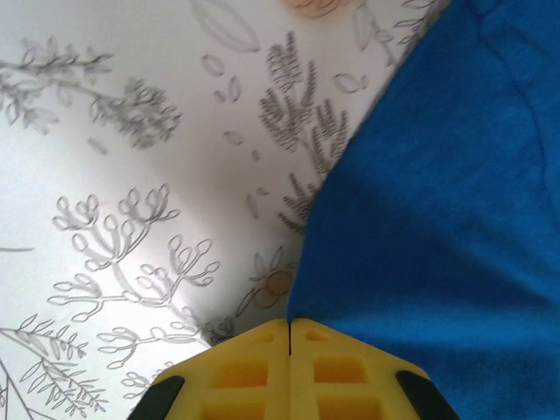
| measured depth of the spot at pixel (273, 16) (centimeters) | 9.7 |
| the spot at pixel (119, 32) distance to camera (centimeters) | 8.9 |
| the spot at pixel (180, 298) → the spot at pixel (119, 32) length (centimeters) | 8.5 |
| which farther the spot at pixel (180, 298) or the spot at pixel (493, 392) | spot at pixel (493, 392) |
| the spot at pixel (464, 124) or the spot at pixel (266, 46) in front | spot at pixel (266, 46) |
